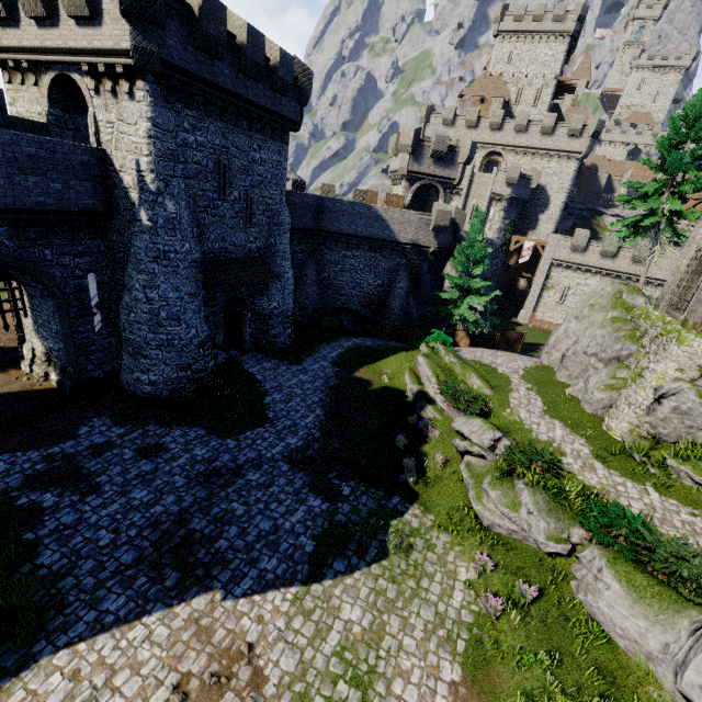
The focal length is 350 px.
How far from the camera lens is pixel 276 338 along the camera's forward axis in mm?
25234

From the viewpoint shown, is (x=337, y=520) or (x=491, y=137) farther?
(x=491, y=137)

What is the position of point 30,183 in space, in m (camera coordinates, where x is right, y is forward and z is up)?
(-12.19, 13.34, 6.36)

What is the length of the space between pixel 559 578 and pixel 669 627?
261cm

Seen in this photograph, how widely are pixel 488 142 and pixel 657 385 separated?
41.7m

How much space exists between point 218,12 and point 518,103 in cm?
5442

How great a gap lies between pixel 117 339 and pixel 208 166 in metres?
10.3

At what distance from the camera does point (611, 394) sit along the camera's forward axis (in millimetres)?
17281

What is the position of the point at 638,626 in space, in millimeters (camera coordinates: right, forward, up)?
(7210, 8789, -6908)

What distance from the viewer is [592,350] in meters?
20.2

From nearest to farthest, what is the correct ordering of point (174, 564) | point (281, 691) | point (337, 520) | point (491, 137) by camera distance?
point (281, 691), point (174, 564), point (337, 520), point (491, 137)

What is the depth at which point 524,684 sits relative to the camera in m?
8.44

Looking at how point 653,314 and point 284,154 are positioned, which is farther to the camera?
point 284,154

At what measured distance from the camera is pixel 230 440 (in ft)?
51.7

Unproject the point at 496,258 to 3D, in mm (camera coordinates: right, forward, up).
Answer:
(19306, 46625, 12312)

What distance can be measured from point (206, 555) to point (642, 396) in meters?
18.3

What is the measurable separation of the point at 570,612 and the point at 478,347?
20.9 meters

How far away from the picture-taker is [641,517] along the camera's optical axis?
10938mm

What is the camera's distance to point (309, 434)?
16.8 meters

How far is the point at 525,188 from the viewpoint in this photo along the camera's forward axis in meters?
43.1

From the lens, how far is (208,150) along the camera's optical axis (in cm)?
1680

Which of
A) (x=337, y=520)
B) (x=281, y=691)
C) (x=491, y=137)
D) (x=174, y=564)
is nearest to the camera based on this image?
(x=281, y=691)

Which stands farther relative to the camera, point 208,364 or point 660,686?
point 208,364
